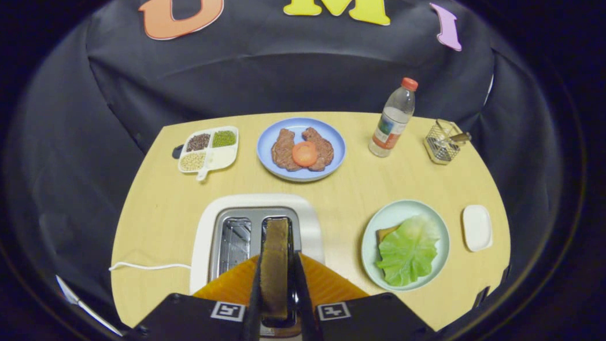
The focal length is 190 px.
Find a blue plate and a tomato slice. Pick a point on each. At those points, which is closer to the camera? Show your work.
Blue plate: pixel (268, 136), depth ≈ 45.8 cm
Tomato slice: pixel (304, 153), depth ≈ 40.7 cm
Compare the depths: 40.7 < 45.8
Answer: tomato slice
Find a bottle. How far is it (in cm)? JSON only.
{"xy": [392, 118], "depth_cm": 32.3}
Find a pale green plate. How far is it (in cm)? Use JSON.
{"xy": [372, 234], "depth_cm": 29.2}
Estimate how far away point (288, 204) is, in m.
0.174
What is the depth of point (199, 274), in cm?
12.9
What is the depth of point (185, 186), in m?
0.406
